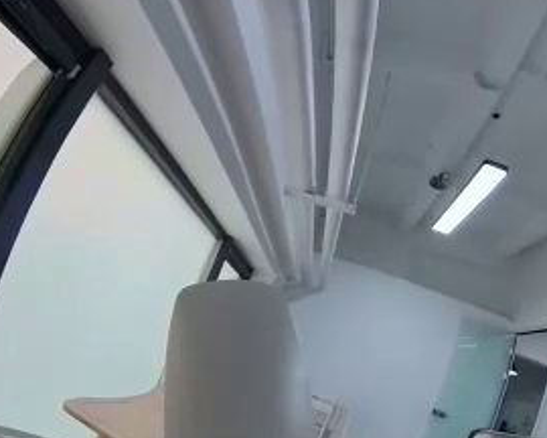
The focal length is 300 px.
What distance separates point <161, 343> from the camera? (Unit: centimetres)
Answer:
185.5 cm
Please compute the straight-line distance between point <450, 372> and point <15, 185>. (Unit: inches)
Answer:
175.7 in
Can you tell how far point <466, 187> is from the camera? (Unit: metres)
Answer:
2.542 m
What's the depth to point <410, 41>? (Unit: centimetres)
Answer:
216.6 cm
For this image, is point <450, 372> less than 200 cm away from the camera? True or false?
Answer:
False
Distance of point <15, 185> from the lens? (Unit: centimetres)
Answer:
71.4 cm
